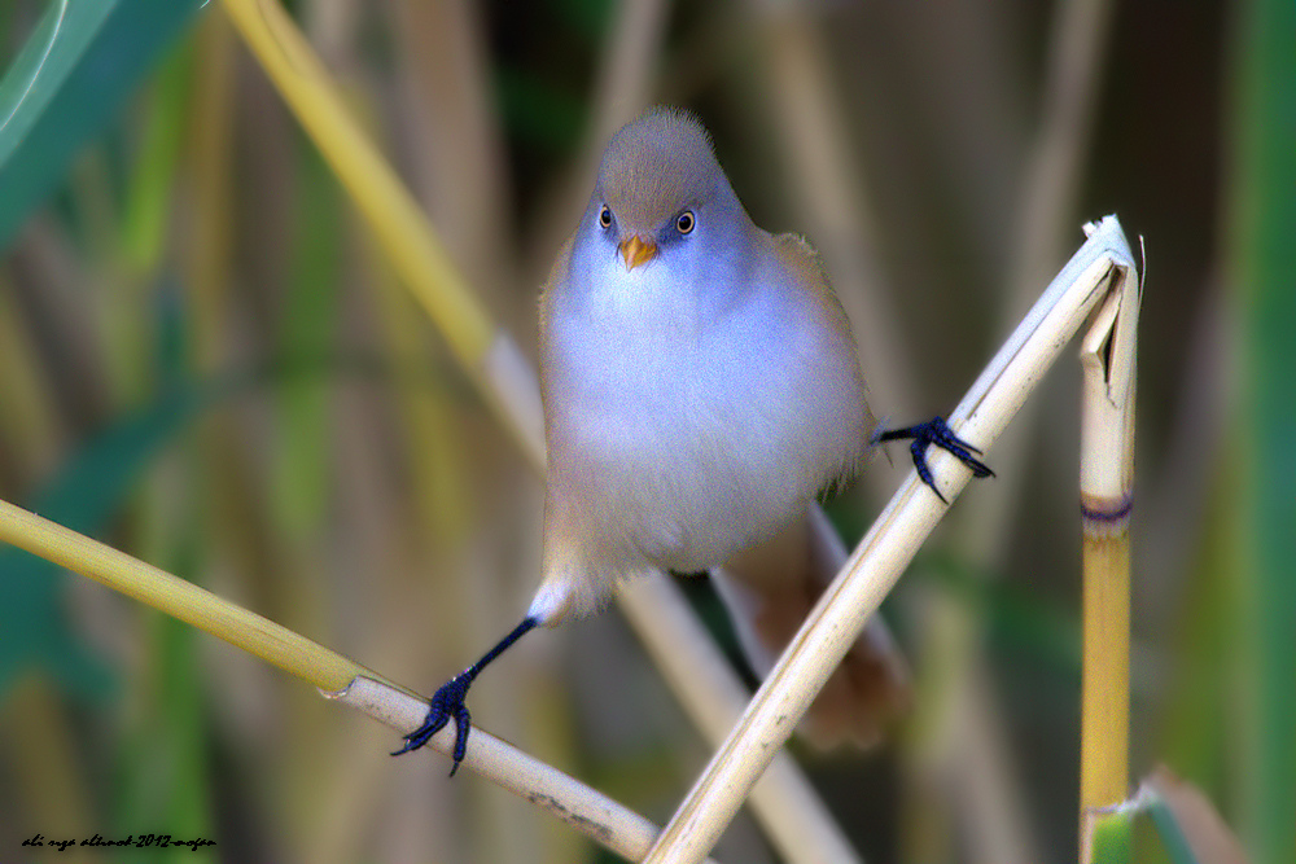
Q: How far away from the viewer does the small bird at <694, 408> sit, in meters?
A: 0.284
